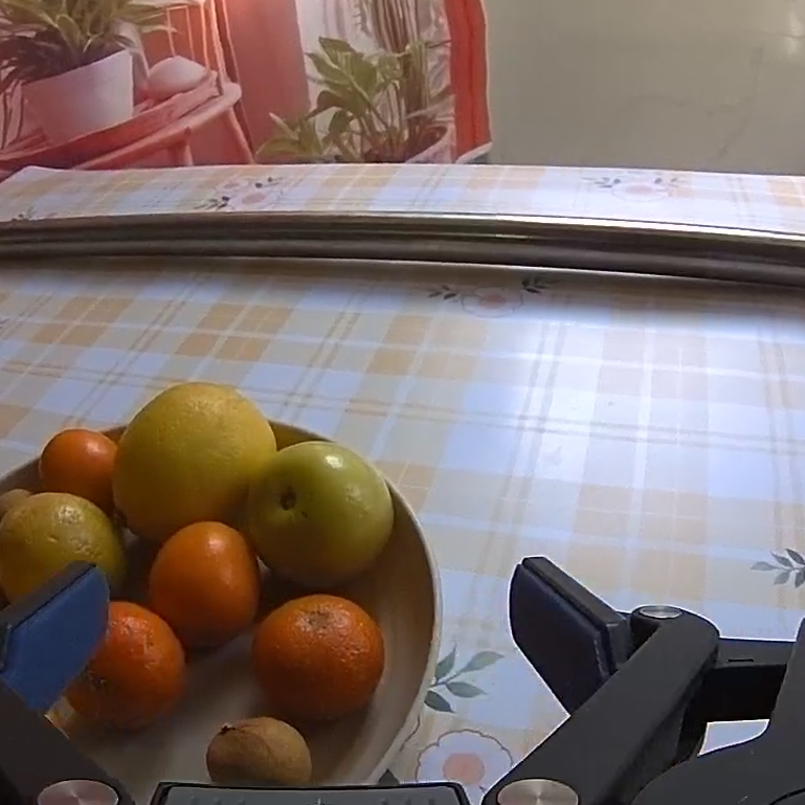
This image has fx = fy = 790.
Suppose you tipped the photo onto its side so its top edge faced right. Which of the green apple or the small brown fruit seen at (254, 748) would sit nearer the right edge?
A) the small brown fruit
B) the green apple
B
Which side of the image has the small brown fruit seen at (254, 748) in it, left or right?
A) right
B) left
B
